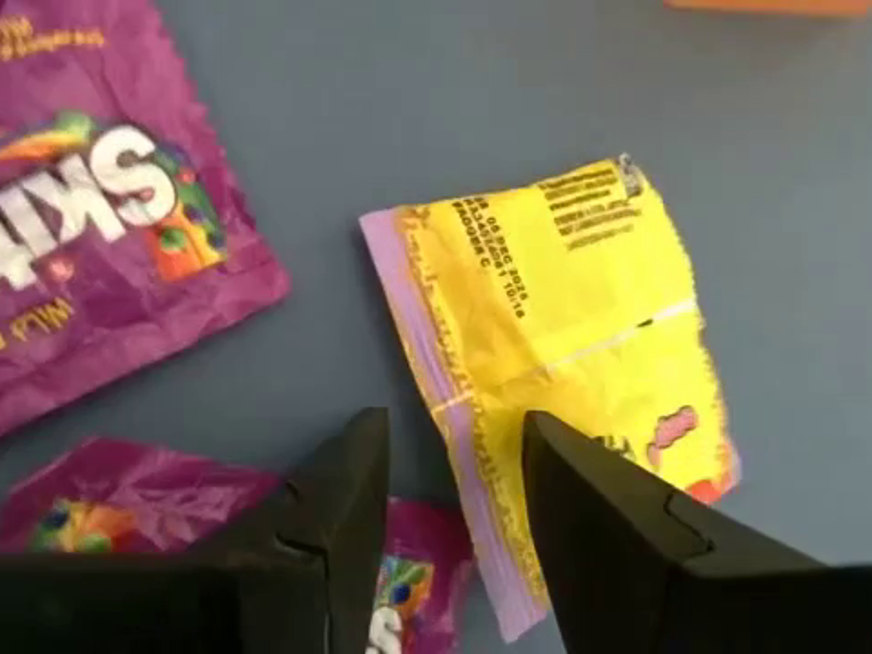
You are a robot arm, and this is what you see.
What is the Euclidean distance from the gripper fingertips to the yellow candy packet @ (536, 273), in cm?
Approximately 3.4 cm.
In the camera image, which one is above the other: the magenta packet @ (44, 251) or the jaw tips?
In the camera image, the magenta packet @ (44, 251) is above the jaw tips.
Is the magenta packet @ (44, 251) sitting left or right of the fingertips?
The answer is left.
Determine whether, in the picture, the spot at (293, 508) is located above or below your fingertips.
In the picture, the spot at (293, 508) is below the fingertips.
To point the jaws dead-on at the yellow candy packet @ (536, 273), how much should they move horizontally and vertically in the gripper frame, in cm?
You'd move 1.5 cm to the right and 2.5 cm up.
